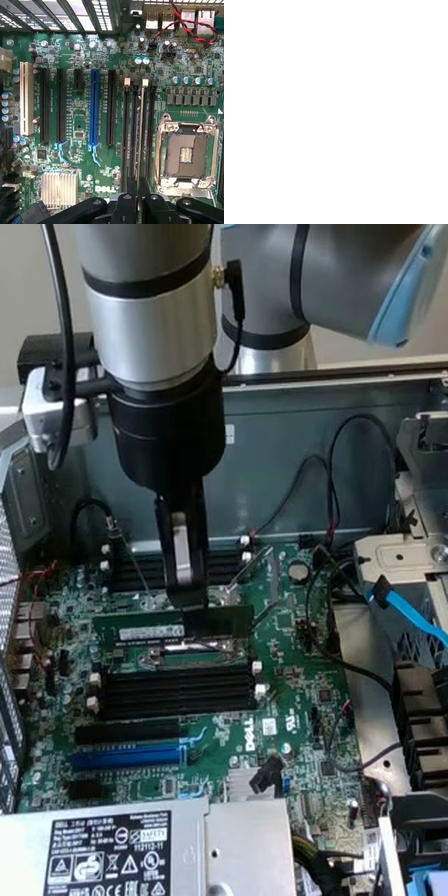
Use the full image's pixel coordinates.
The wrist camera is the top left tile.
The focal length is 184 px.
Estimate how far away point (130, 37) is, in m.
0.220
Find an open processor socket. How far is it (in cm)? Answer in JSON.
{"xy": [187, 156], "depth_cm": 23.0}
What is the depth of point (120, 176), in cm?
23.4
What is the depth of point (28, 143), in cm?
23.2
